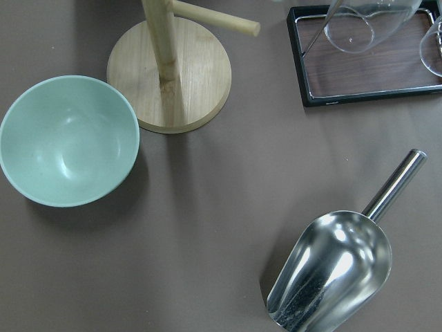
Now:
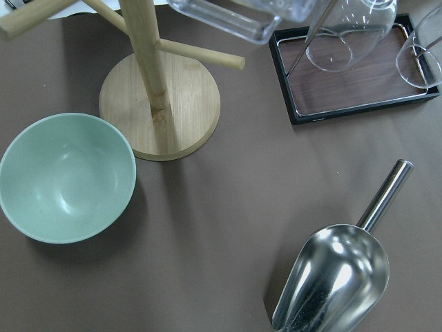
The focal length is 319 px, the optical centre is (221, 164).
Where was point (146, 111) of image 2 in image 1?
[154, 81]
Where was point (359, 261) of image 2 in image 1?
[361, 250]
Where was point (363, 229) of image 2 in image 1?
[368, 218]
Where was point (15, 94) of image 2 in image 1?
[22, 54]
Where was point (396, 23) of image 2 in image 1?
[422, 8]
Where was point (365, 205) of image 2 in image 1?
[372, 195]
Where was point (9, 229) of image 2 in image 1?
[9, 190]
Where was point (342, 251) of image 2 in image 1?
[344, 239]
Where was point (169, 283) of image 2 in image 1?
[166, 256]
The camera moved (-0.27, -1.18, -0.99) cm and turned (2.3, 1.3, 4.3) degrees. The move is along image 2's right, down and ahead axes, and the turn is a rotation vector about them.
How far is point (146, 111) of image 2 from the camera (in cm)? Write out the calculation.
In image 1: (154, 81)
Lens distortion: small
Without the rotation = (154, 81) rotated by (-2.3, -1.3, -4.3) degrees = (142, 100)
Shift in y = 100 - 111 = -11 px
Pixels from centre = 100 - 164 = -64 px
Depth = (focal length * move down - pixels from centre * move ahead) / shift = (319 * (-1.18) - (-64) * (-0.99)) / (-11) = (-376.42 - 63.36) / (-11) = -439.78 / (-11) = 40.0 cm
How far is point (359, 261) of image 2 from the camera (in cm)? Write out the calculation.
In image 1: (361, 250)
Lens distortion: small
Without the rotation = (361, 250) rotated by (-2.3, -1.3, -4.3) degrees = (360, 252)
Shift in y = 252 - 261 = -9 px, too small to triangulate
Depth by eye ~ 35.0 cm
